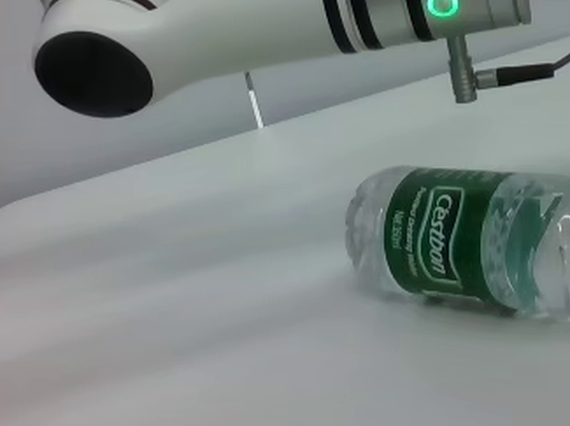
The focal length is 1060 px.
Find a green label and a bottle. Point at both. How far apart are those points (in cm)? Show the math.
Green label: at (437, 207), depth ~ 46.9 cm
Bottle: at (553, 246), depth ~ 43.6 cm
Gap in the image plane ~ 4.8 cm
Depth gap = 46.9 - 43.6 = 3.3 cm
Straight-line distance = sqrt(gap in the image plane**2 + depth gap**2) = sqrt(4.8**2 + 3.3**2) = 5.8 cm
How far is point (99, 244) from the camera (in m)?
0.68
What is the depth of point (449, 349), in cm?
45.8
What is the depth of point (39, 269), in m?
0.66
